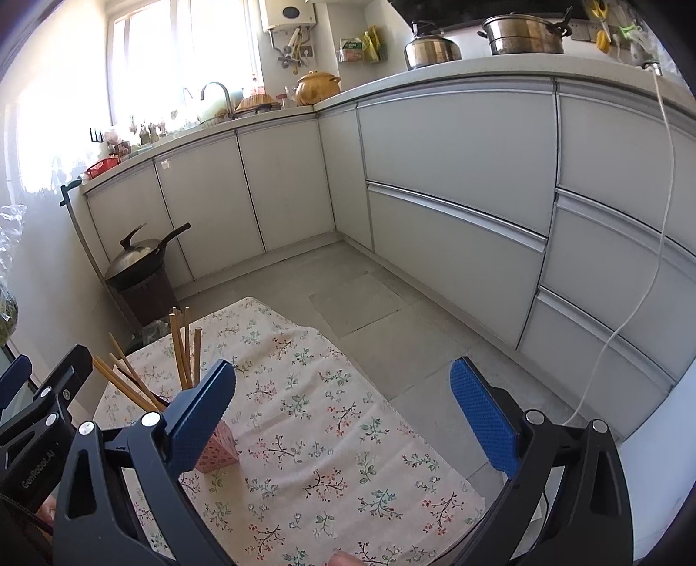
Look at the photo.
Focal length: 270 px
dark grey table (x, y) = Not found.
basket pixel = <218, 451>
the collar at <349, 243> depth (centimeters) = Not in this picture.
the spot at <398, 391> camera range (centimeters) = 68
